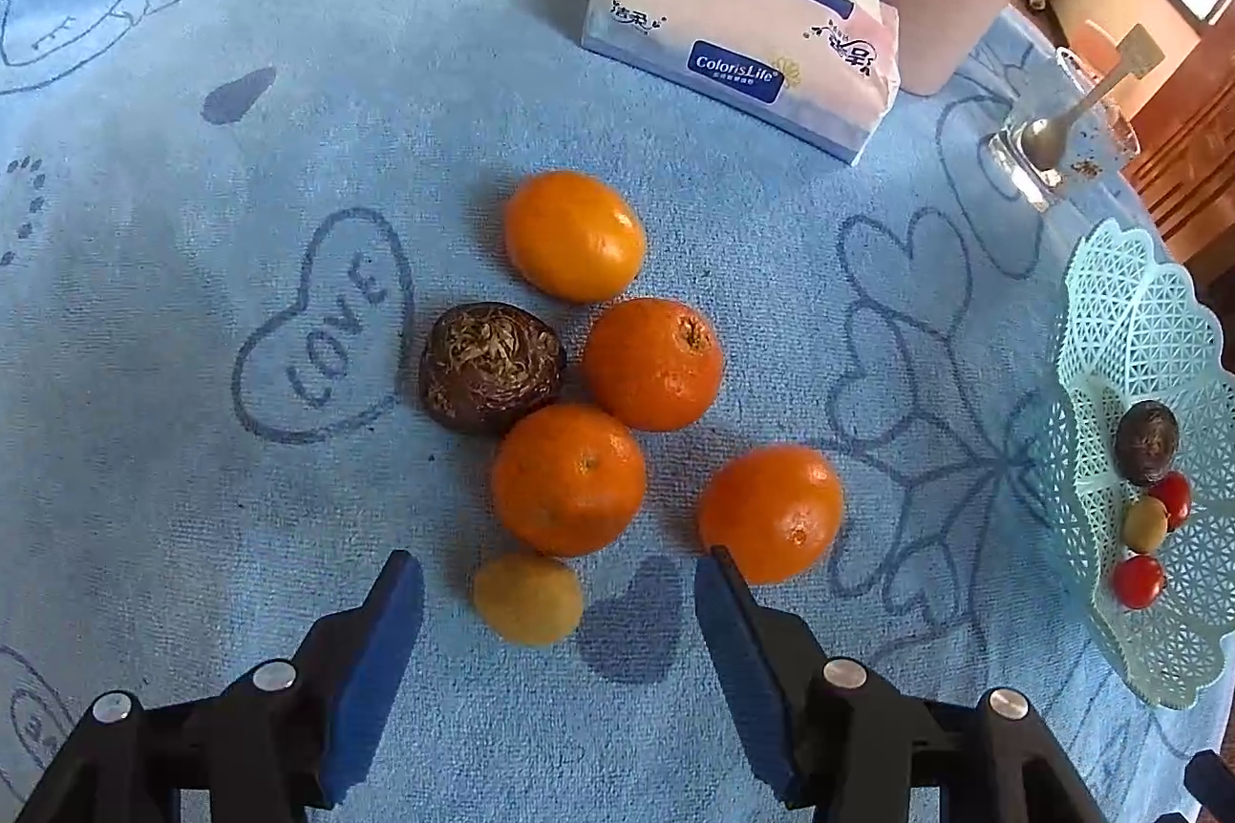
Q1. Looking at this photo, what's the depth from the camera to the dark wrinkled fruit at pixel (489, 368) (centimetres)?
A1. 15.4 cm.

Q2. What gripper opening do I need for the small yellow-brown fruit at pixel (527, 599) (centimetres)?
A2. 2.9 cm.

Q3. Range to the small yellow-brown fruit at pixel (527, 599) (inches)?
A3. 5.5 in.

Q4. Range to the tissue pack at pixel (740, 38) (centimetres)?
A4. 18.3 cm.

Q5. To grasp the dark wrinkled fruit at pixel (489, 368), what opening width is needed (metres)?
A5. 0.038 m.

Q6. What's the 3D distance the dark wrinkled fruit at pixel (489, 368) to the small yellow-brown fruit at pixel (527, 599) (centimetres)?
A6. 6.0 cm.

